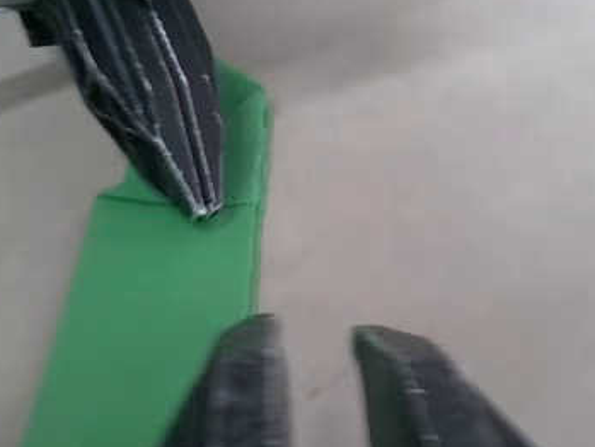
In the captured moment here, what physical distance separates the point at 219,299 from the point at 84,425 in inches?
1.42

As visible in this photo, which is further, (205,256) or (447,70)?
(447,70)

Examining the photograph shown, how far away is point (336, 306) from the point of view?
0.458ft

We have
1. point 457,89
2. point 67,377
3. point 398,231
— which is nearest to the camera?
point 67,377

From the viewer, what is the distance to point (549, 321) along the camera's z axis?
0.137m

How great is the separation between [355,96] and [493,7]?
60mm

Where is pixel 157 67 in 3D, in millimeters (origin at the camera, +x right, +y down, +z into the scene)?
(-31, -35, 152)

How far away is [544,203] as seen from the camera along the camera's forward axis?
0.158 m

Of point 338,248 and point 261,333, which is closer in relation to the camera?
point 261,333

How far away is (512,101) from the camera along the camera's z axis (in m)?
0.181

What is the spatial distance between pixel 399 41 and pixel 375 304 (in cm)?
9.0

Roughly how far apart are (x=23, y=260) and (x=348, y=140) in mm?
83

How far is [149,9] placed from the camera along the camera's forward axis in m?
0.158

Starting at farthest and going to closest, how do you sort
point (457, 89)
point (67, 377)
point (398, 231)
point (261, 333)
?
point (457, 89), point (398, 231), point (67, 377), point (261, 333)

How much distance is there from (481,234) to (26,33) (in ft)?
0.429

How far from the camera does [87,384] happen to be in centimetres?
12.5

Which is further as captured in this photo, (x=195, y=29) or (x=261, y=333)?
(x=195, y=29)

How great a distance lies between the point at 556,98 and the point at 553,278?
6.0 cm

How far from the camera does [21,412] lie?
123 millimetres

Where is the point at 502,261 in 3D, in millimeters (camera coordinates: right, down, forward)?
(44, 8, 147)

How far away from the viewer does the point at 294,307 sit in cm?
13.9

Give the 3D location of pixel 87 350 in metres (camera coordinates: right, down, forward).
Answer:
(-0.041, 0.025, 0.130)

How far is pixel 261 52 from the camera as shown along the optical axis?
0.194 meters
